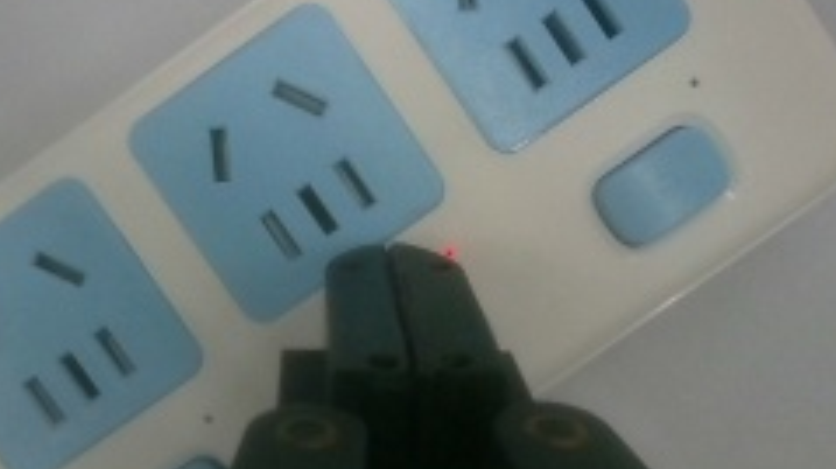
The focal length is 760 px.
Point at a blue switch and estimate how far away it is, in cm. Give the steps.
Location: (669, 180)
Endpoints: (605, 224), (719, 148)
Apparent size = sqrt((719 - 605)^2 + (224 - 148)^2) = 137 px
Actual size ≈ 1.9 cm
Distance = focal length * actual size / apparent size = 760 * 1.9 / 137 = 10.5 cm
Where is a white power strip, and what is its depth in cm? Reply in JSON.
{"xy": [536, 89], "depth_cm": 10.7}
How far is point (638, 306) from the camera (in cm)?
10.9
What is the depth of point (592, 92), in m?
0.107
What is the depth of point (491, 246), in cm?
10.8
